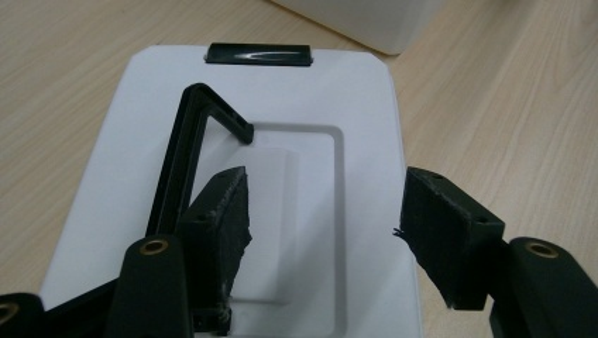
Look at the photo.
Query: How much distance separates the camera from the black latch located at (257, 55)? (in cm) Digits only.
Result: 19.5
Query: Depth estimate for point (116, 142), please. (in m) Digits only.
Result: 0.172
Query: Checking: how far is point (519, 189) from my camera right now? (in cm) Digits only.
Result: 19.2
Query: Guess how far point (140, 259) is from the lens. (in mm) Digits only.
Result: 64
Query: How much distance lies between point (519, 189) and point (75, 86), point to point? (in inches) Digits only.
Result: 12.4
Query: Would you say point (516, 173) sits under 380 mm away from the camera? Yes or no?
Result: Yes
